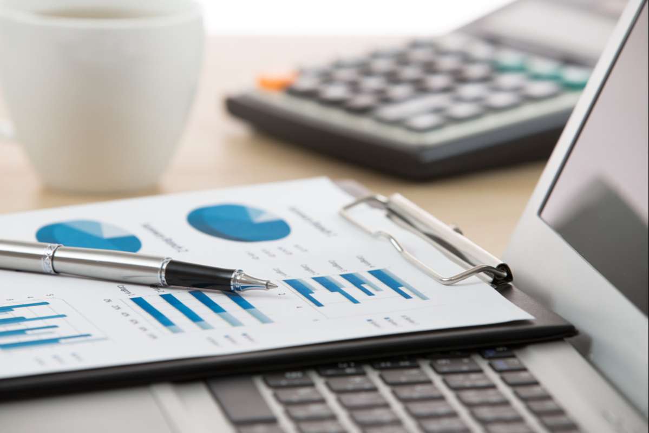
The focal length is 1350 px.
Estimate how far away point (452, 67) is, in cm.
81.5
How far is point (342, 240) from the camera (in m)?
0.567
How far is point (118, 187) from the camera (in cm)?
69.0
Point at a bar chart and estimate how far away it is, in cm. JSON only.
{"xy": [199, 311], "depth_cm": 49.3}
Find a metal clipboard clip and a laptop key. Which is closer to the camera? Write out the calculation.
Metal clipboard clip: pixel (434, 238), depth ≈ 56.8 cm
Laptop key: pixel (241, 400), depth ≈ 44.8 cm
Comparison: 44.8 < 56.8
Closer: laptop key
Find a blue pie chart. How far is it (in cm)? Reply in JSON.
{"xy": [90, 235], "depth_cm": 56.5}
